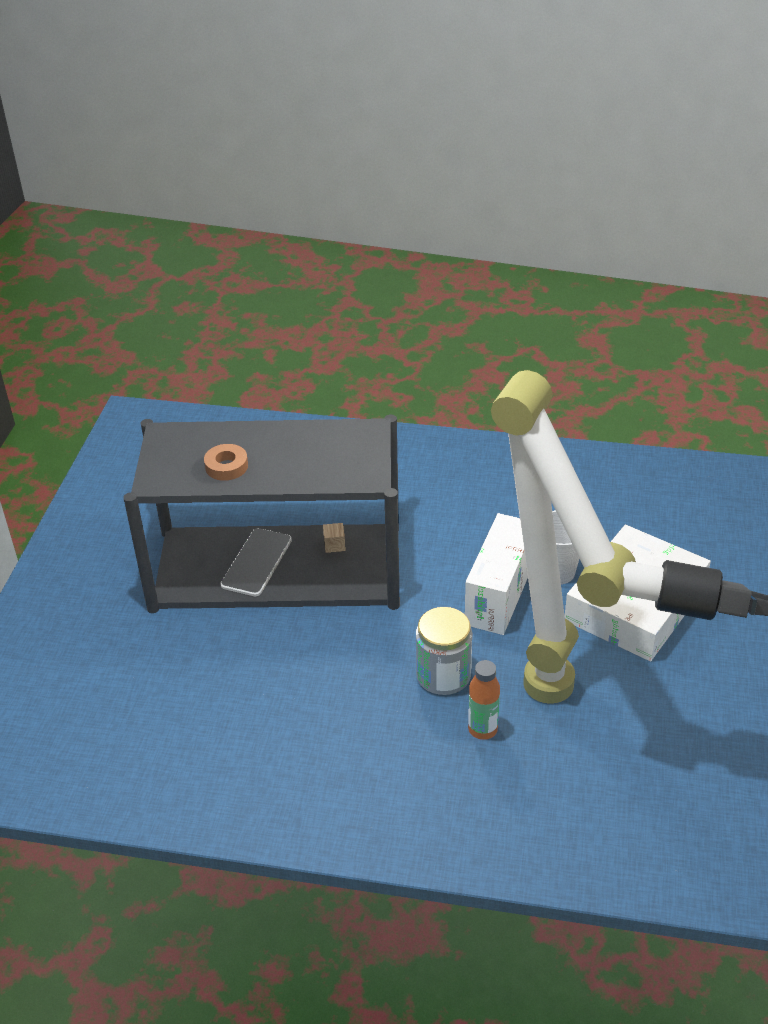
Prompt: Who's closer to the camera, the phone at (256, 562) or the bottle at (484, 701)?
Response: When the phone at (256, 562) and the bottle at (484, 701) are compared by distance to the camera, the closer is the bottle.

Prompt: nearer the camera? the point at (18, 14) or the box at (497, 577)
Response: Between the point at (18, 14) and the box at (497, 577), the one closer to the camera is the box at (497, 577).

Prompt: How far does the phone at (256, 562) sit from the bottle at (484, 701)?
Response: The straight-line distance between the bottle at (484, 701) and the phone at (256, 562) is 52 cm.

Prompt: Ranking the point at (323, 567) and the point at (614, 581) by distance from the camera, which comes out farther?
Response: Between the point at (323, 567) and the point at (614, 581), the object deeper in the scene is the point at (323, 567).

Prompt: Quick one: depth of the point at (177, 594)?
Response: In this image, the depth of the point at (177, 594) is roughly 213 cm.

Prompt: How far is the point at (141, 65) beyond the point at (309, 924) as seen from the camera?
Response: How much farther the point at (141, 65) is than the point at (309, 924) from the camera: 180 cm.

